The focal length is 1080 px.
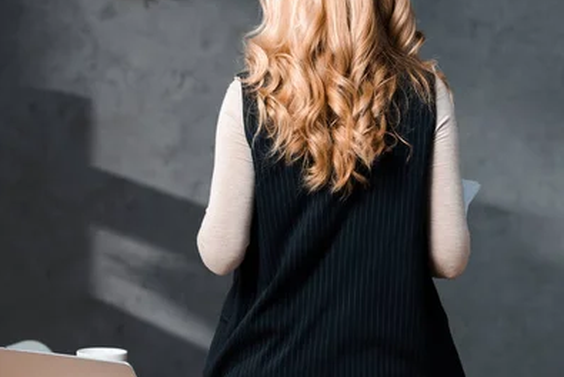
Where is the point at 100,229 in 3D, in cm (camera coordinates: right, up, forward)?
(-64, -14, 382)

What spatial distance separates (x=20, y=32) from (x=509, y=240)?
1.87 m

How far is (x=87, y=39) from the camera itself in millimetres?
3802

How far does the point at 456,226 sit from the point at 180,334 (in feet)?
7.53

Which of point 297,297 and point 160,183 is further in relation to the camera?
point 160,183

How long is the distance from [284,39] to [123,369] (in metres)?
0.56

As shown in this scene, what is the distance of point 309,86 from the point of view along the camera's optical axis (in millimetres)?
1615

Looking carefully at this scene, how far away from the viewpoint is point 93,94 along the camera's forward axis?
12.5 ft

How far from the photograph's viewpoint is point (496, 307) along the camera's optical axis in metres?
3.80

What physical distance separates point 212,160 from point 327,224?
7.31 ft

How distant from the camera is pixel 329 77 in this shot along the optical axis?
63.8 inches

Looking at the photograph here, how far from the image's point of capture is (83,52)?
12.5 feet

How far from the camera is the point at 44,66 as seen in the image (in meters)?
3.81

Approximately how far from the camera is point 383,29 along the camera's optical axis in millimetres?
1666

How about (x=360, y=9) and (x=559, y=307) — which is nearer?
(x=360, y=9)

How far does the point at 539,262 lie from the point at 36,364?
2.62 meters

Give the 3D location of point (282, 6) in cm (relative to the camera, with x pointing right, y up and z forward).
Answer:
(0, 28, 167)

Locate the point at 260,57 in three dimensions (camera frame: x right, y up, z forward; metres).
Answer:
(-0.03, 0.20, 1.64)

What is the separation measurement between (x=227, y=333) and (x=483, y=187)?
2232 mm

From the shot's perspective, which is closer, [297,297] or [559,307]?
[297,297]

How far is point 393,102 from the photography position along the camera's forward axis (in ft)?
5.41
